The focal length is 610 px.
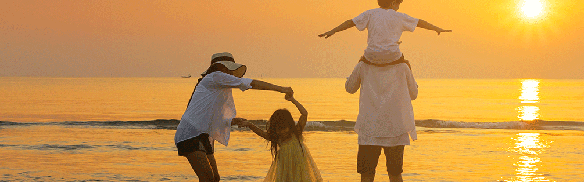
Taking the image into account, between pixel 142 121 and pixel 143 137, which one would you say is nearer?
pixel 143 137

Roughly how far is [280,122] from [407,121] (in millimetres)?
1599

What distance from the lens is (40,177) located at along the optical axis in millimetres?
10637

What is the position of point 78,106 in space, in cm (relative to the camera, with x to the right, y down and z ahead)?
(-1337, 96, 3893)

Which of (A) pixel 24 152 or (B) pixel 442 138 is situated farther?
(B) pixel 442 138

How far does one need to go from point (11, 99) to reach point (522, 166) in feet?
140

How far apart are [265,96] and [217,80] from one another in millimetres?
52692

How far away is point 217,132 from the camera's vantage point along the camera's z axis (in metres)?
6.76

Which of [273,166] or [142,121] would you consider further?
[142,121]

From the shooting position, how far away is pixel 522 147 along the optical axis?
15900mm

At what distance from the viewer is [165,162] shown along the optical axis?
12608 mm

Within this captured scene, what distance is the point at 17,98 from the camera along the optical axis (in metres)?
49.4

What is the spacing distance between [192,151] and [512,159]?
348 inches

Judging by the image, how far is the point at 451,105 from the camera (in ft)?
149

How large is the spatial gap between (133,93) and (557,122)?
48265 mm

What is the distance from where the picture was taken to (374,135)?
6169mm

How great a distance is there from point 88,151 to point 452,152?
8668 mm

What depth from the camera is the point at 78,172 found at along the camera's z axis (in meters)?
11.3

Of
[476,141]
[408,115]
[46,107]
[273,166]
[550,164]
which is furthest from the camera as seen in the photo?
[46,107]

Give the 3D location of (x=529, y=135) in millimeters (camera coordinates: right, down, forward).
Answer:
(8012, 1502, 20387)

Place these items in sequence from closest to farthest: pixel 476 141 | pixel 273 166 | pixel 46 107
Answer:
pixel 273 166 < pixel 476 141 < pixel 46 107

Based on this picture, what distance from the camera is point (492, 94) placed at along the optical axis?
2904 inches

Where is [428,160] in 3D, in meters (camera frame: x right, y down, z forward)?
(2.88, 1.46, 12.80)
